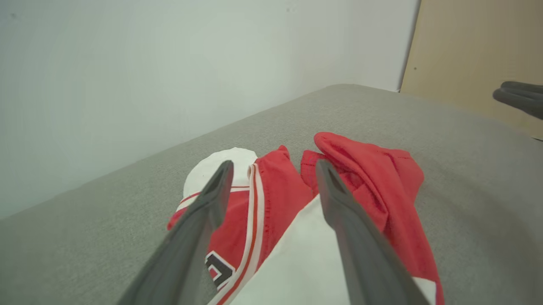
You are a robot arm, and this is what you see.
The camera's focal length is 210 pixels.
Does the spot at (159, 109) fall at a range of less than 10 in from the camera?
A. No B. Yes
A. No

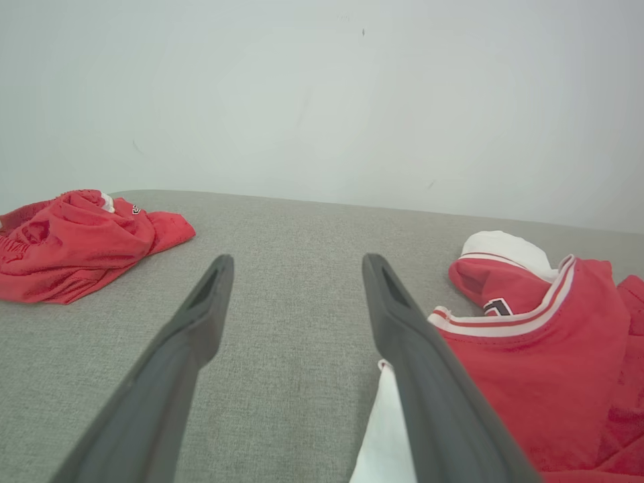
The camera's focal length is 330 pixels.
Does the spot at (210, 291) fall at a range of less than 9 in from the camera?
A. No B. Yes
B. Yes

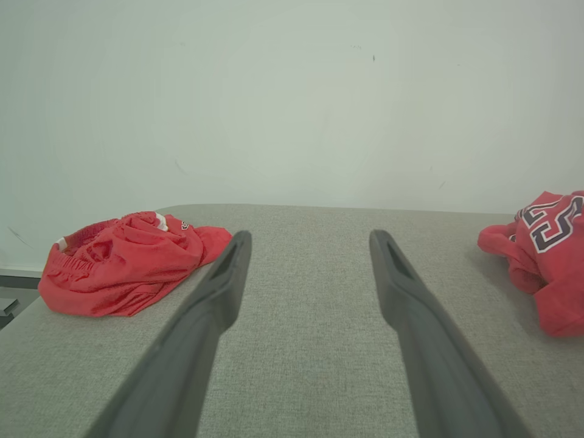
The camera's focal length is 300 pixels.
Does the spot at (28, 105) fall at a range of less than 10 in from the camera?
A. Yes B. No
B. No

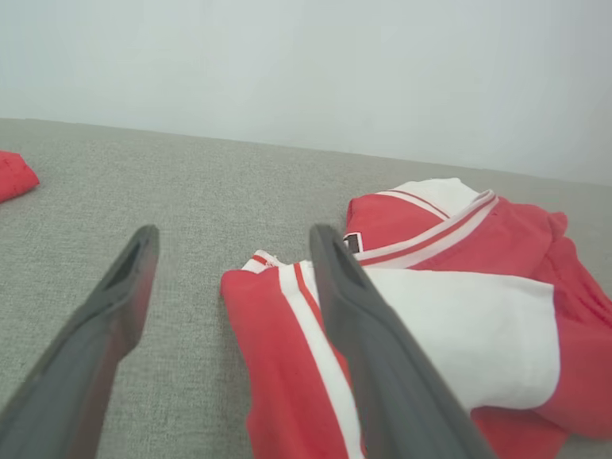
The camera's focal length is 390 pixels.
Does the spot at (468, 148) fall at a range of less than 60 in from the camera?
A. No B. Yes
B. Yes

